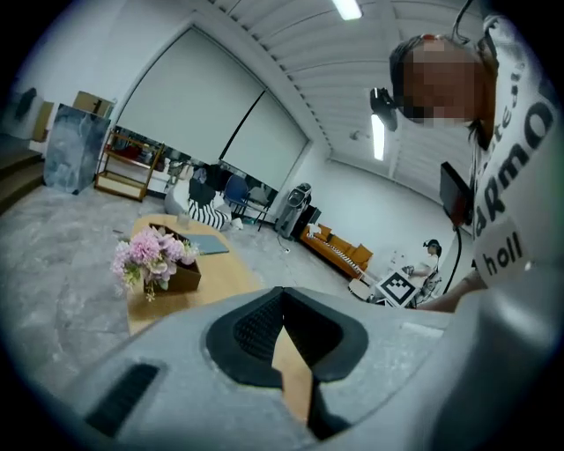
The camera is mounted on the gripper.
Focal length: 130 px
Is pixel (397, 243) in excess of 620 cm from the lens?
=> no
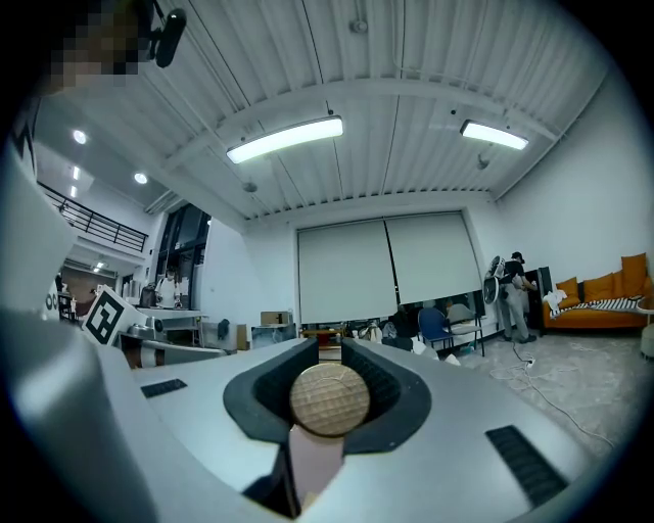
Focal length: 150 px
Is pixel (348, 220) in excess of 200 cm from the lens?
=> yes
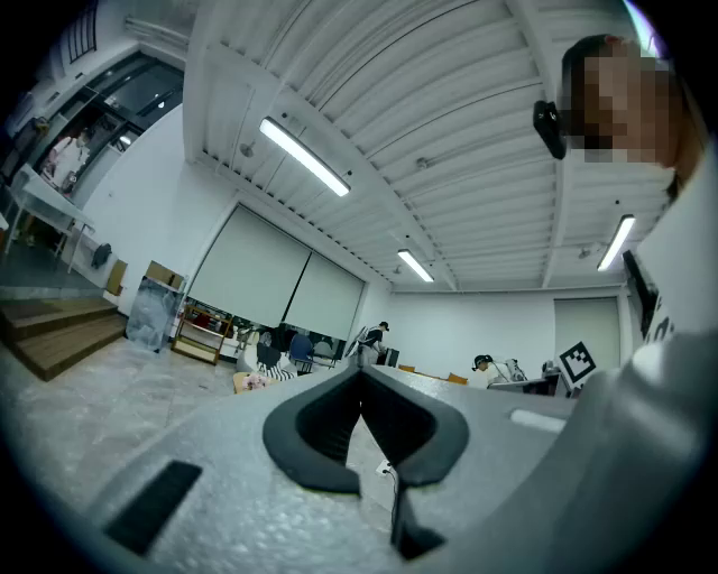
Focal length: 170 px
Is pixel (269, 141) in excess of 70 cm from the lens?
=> yes
